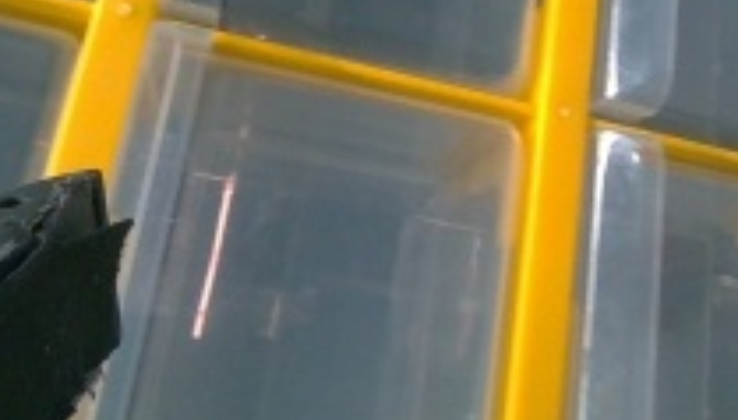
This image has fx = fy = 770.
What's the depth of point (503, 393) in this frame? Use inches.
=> Depth: 6.3 inches.
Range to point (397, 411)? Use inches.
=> Looks like 6.2 inches.
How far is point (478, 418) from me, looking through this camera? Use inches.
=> The camera is 6.3 inches from point (478, 418).
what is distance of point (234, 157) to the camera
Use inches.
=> Estimated at 6.2 inches.
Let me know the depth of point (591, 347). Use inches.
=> Close to 6.2 inches.
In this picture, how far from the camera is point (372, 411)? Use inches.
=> Around 6.2 inches.
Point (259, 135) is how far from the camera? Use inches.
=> About 6.3 inches.
